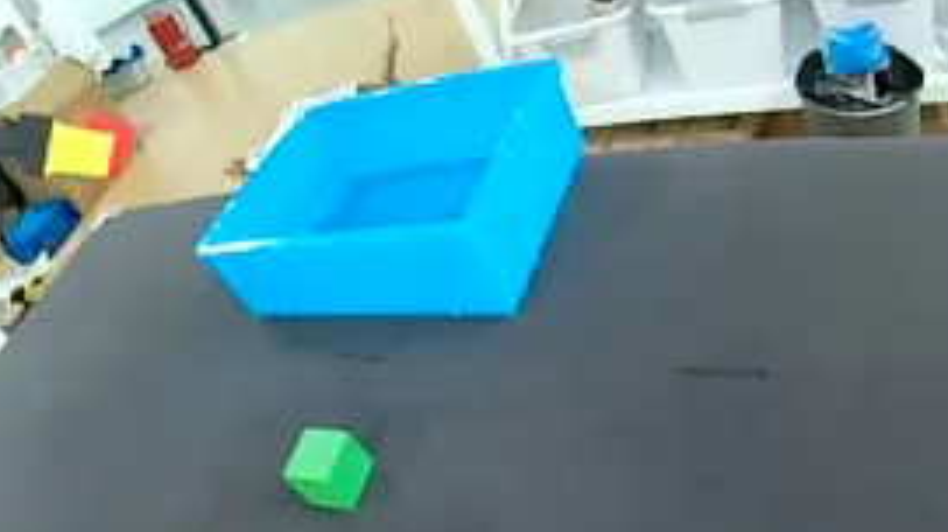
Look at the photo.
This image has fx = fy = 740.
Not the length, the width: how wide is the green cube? 4.5cm
